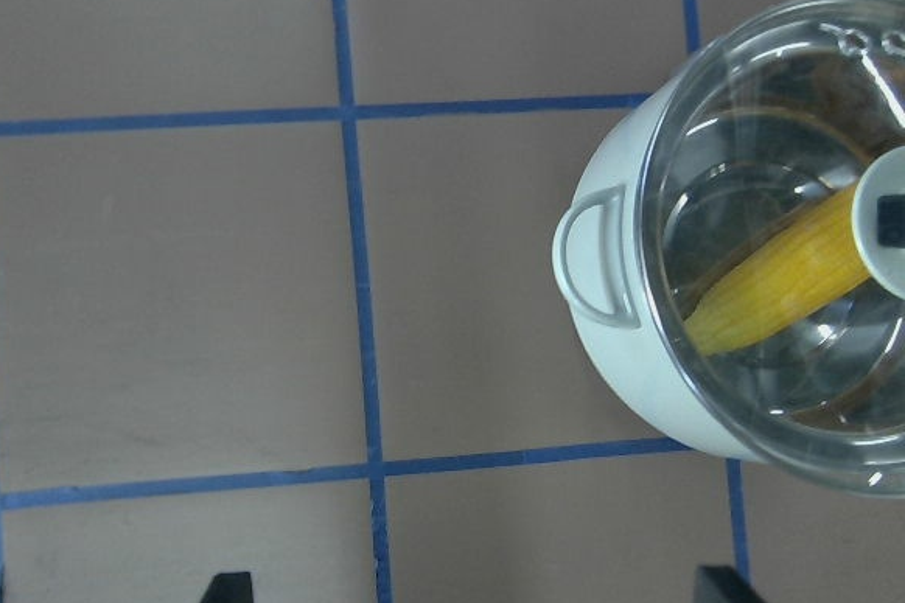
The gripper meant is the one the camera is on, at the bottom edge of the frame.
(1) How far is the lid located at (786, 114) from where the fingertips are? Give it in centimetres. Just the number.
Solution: 37.6
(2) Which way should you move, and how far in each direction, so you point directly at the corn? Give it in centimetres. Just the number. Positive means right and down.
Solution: (+20.6, -6.7)
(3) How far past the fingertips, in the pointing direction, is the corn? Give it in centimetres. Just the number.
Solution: 24.2
